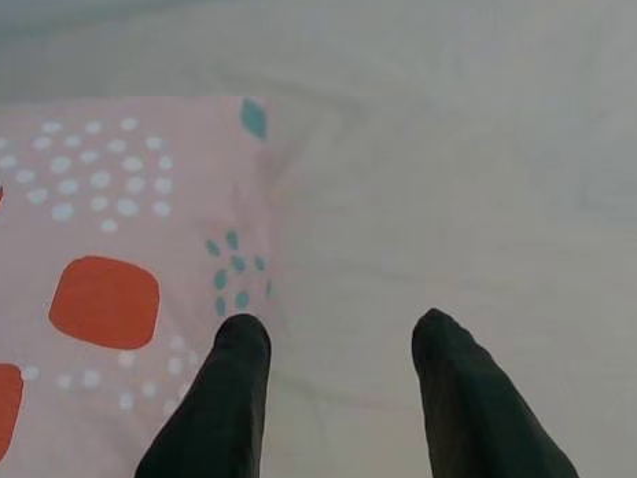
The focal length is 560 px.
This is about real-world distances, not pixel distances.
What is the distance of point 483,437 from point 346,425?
31.3 centimetres

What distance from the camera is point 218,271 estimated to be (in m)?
0.364

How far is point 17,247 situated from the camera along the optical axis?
1.011 feet

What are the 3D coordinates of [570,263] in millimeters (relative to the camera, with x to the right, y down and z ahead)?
(197, 19, 444)

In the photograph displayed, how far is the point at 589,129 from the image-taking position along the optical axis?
54.3 cm

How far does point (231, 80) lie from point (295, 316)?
0.329 m

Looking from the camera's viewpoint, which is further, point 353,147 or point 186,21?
point 186,21

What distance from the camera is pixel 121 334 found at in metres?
0.293

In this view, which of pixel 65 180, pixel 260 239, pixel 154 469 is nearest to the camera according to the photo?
pixel 154 469

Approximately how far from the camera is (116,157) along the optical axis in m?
0.373

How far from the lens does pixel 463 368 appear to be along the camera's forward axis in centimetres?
8.4

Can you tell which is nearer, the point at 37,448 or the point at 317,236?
the point at 37,448

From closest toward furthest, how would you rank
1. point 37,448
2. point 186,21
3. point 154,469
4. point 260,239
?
1. point 154,469
2. point 37,448
3. point 260,239
4. point 186,21

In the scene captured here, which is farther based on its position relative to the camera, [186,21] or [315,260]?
[186,21]

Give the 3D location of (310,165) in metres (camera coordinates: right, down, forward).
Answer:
(-0.008, -0.069, 0.532)

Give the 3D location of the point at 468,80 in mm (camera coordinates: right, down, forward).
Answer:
(160, -169, 606)

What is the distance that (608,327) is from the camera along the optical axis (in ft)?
1.333

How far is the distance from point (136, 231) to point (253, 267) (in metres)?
0.093

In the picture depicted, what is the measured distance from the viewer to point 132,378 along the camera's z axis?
0.283 metres

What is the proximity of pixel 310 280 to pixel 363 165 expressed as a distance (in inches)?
5.54

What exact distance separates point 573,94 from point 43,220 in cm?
51.1

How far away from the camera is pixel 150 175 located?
1.225ft

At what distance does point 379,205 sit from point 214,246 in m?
0.176
